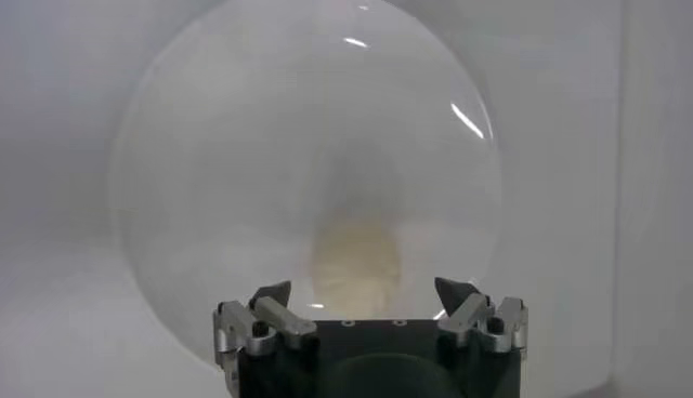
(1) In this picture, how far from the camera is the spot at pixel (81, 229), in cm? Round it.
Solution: 25 cm
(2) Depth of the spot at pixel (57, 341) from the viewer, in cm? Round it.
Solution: 25 cm
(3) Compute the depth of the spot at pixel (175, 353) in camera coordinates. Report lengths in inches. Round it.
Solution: 11 in
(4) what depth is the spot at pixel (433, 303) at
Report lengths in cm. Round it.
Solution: 33 cm
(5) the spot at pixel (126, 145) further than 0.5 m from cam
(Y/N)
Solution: N
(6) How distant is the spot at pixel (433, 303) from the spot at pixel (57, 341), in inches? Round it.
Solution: 12 in
